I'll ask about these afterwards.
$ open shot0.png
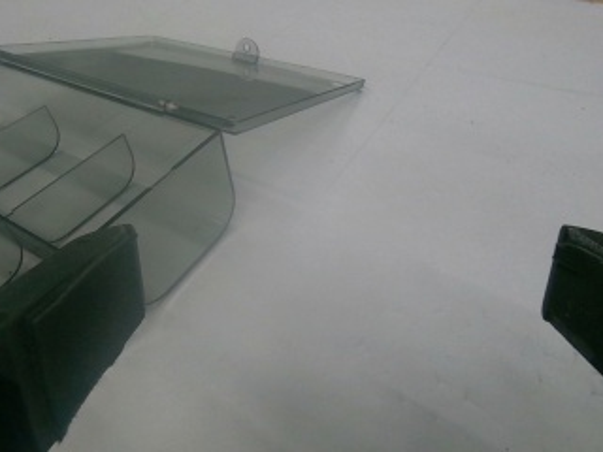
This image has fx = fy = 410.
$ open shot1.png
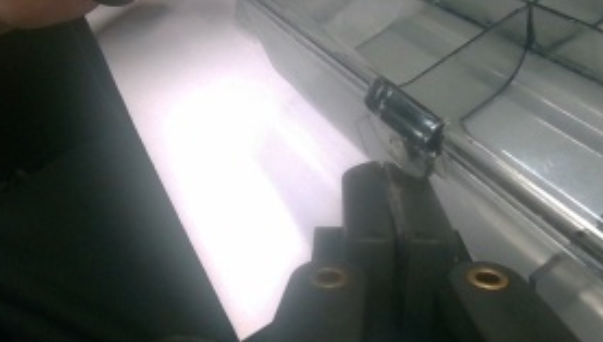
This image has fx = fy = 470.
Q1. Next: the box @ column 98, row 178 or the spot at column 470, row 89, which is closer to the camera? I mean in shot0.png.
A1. box @ column 98, row 178

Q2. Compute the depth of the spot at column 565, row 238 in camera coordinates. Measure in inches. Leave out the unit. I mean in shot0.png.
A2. 3.1

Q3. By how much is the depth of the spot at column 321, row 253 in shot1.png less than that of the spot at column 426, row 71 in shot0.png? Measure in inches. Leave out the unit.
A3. 6.9

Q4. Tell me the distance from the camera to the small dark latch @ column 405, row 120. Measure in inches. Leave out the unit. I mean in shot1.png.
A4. 3.3

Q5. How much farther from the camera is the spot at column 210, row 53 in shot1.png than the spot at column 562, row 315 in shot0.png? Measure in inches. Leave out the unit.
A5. 5.7

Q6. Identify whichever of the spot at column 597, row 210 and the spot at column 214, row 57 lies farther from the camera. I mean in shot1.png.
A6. spot at column 214, row 57

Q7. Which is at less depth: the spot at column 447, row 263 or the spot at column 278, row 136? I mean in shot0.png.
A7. spot at column 447, row 263

